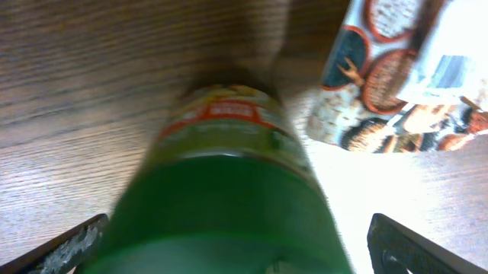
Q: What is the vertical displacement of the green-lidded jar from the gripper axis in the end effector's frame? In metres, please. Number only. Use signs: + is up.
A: 0.039
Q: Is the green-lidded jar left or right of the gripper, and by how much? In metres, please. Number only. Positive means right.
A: -0.003
